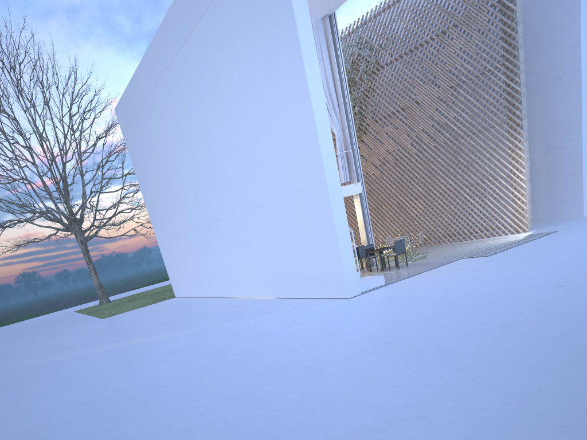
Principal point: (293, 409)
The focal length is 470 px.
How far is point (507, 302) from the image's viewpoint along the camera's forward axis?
399 cm

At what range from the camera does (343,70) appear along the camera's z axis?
7.35 metres

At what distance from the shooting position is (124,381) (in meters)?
4.69

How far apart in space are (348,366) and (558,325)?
141 cm

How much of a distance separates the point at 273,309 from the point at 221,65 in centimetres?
336

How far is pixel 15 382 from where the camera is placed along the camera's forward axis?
242 inches

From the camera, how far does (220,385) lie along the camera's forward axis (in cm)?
372

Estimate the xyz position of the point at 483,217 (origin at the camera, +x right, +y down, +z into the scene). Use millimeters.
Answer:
(3321, -3359, 8242)

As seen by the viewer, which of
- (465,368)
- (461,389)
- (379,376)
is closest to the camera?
(461,389)

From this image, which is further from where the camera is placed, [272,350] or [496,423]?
[272,350]

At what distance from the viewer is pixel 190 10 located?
21.5ft

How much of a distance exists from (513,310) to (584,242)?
117 inches

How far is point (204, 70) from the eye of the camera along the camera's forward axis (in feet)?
22.4

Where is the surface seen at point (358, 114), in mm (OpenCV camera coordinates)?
(1291, -5861, 9358)

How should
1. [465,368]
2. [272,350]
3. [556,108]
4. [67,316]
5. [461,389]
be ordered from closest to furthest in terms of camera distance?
[461,389]
[465,368]
[272,350]
[556,108]
[67,316]

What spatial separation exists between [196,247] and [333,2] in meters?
4.66

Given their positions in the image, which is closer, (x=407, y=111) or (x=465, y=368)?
(x=465, y=368)

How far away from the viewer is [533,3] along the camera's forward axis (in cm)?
735

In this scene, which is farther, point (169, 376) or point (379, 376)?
point (169, 376)

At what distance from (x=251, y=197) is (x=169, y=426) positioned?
5.15 metres

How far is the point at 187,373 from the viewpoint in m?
4.37

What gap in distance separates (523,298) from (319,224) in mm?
2878

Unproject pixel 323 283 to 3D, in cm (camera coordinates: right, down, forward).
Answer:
(40, -169, 635)
